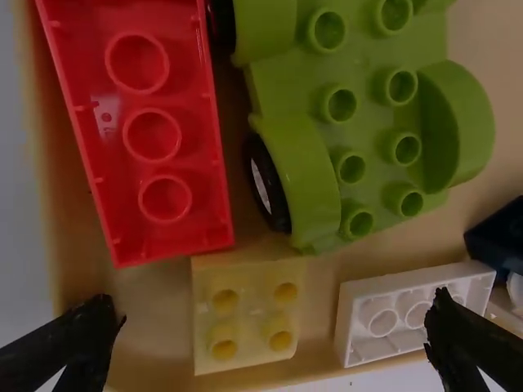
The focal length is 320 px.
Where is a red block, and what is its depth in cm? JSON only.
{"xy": [131, 57], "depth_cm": 6.9}
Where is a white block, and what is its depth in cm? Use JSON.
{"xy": [382, 309], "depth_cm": 12.1}
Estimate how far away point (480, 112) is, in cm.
7.9
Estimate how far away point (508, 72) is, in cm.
11.5
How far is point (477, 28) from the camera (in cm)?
10.6
